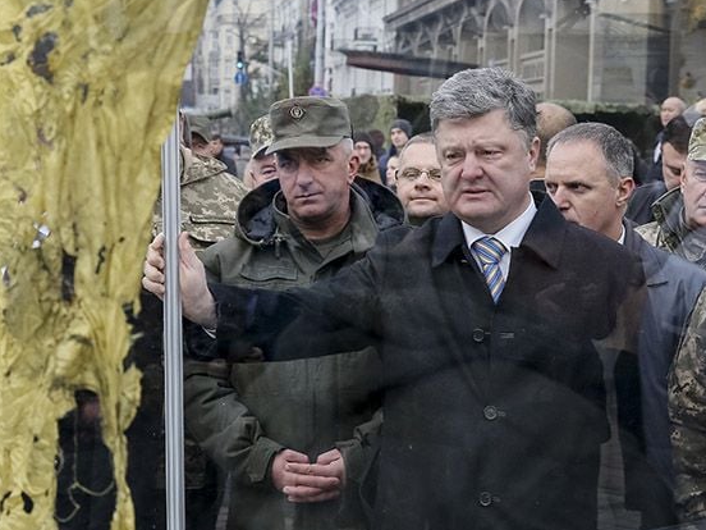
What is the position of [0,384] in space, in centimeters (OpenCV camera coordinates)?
(-54, 18, 213)

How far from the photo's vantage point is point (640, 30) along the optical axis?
4.13m

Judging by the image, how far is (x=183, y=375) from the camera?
252 centimetres

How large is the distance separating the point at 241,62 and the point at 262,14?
0.11 metres

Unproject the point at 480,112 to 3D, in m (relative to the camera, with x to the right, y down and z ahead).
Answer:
(0.25, -0.31, 2.80)

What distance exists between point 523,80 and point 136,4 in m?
1.47

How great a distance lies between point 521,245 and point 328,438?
600 mm

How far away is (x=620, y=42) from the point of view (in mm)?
4155

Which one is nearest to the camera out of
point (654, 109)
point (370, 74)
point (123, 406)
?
point (123, 406)

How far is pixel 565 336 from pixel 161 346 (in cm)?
92

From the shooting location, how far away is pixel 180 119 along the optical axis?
100 inches

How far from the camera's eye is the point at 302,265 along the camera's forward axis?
10.1ft

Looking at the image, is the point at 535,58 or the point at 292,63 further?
the point at 535,58

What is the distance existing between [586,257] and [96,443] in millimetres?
1186

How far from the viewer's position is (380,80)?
348cm

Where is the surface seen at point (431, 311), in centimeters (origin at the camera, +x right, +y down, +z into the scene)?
(16, 10, 287)

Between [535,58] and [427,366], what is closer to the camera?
[427,366]

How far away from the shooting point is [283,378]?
3.01 m

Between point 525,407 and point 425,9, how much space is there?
1.15m

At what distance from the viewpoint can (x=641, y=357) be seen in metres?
2.92

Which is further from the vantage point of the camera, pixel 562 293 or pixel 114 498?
pixel 562 293

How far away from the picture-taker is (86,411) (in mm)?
2092

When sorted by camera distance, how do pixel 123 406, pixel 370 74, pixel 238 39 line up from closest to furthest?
pixel 123 406 → pixel 238 39 → pixel 370 74
